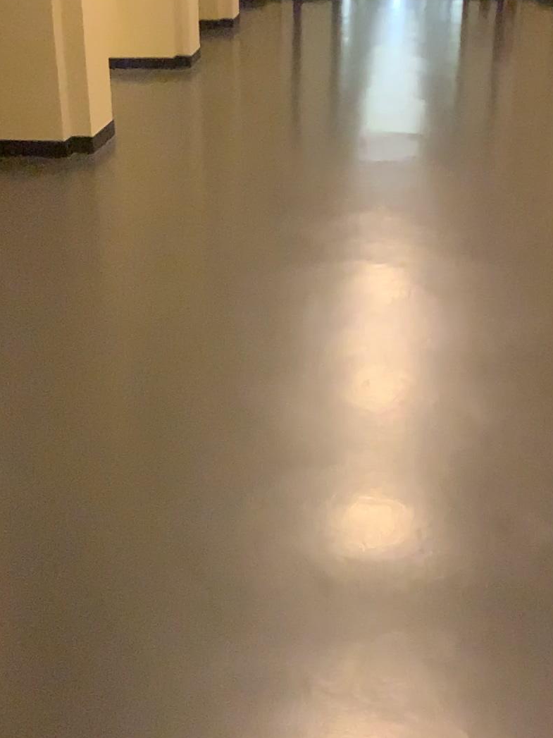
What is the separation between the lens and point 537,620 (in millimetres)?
2304

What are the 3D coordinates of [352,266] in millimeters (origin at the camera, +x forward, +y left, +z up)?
(4389, -295, 398)

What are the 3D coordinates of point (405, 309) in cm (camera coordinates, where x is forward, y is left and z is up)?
(398, -45, 21)

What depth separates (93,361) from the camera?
3573mm

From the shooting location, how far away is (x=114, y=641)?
2.23m

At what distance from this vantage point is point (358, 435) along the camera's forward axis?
122 inches

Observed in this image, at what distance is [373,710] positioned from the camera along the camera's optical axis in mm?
2048

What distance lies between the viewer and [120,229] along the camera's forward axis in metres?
4.83

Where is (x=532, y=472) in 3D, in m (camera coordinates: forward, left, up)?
(2.89, -0.66, -0.27)

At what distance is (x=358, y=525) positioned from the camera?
104 inches

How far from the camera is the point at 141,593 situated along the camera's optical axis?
7.82 ft

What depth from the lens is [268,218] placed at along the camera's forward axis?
4930mm
